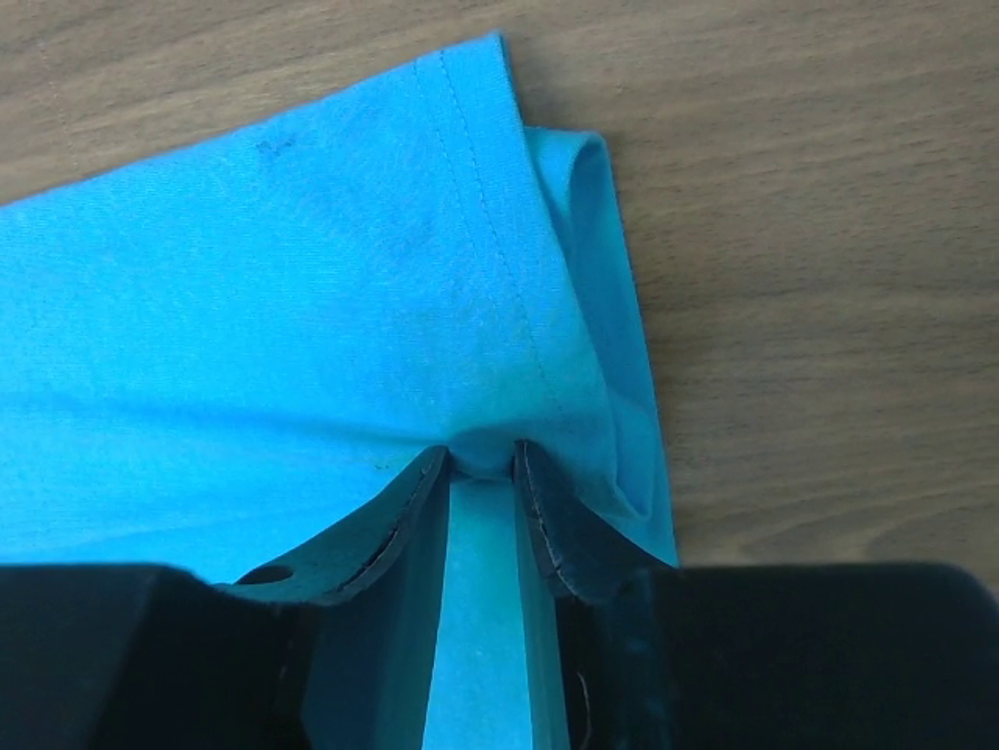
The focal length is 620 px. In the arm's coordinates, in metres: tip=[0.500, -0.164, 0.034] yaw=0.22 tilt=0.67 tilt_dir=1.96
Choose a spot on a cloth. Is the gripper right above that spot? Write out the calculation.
Cloth: pixel (252, 316)
Where the gripper would land: (480, 459)
Error right in the picture ≈ -0.055 m
Error up in the picture ≈ 0.035 m
Picture right, in the arm's axes = (cos(yaw), sin(yaw)) = (cos(0.22), sin(0.22)) = (0.976, 0.218)
Picture up, in the arm's axes = (-sin(yaw), cos(yaw)) = (-0.218, 0.976)
Move = error right · picture right + error up · picture up = -0.055 · (0.976, 0.218) + 0.035 · (-0.218, 0.976) = (-0.061, 0.022) m
Goal = tip + move = (0.500, -0.164) + (-0.061, 0.022) = (0.439, -0.142) m
Length of the move = √((-0.061)² + 0.022²) = 0.065 m
Lined up (within 0.02 m)? 0.065 ≥ 0.02, so no
